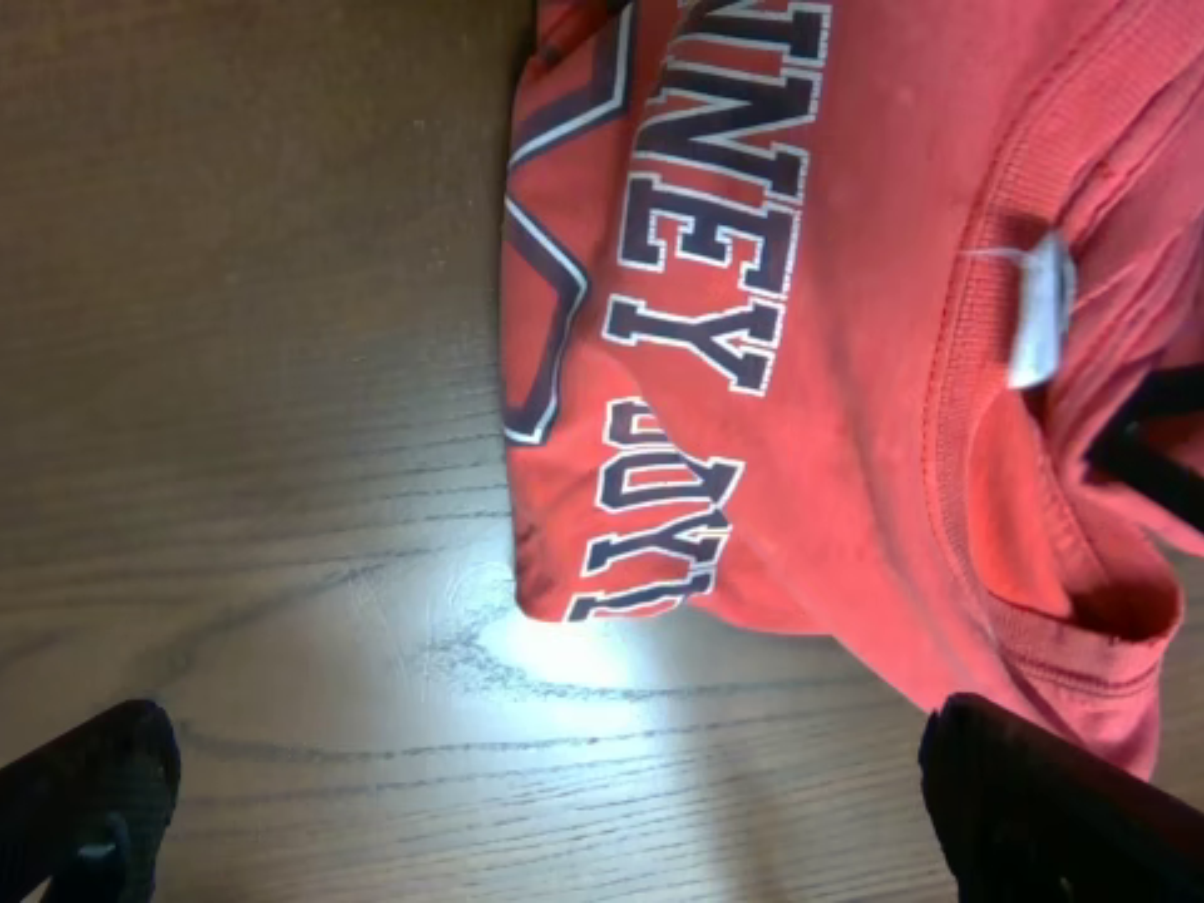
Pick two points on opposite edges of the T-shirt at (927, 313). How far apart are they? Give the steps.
Physical span ≈ 15.9 cm
Opposite edges: (505, 215), (1159, 367)
Span in the image = √((1159 - 505)² + (367 - 215)²) = 671 px
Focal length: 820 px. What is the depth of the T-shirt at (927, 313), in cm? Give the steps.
Distance from the camera = focal length · physical span / span in the image = 820 · 15.9 / 671 = 19.4 cm
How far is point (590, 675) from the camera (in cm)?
28.7
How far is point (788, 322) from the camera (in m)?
0.18
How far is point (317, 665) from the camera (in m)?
0.28
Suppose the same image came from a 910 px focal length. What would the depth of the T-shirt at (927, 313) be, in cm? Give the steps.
Distance from the camera = focal length · physical span / span in the image = 910 · 15.9 / 671 = 21.6 cm
